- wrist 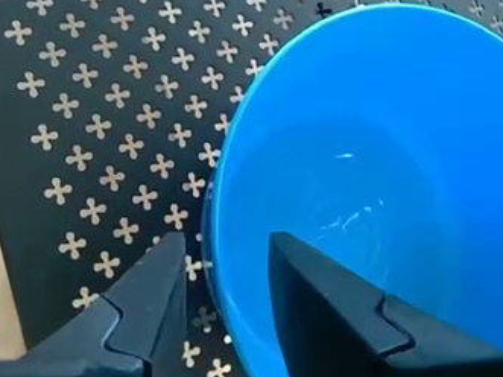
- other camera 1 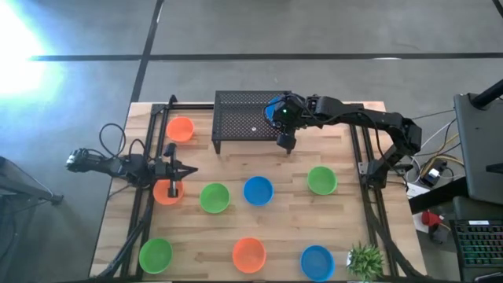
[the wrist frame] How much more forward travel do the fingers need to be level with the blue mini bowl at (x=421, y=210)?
approximately 6 centimeters
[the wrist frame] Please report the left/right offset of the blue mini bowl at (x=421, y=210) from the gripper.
right 7 centimeters
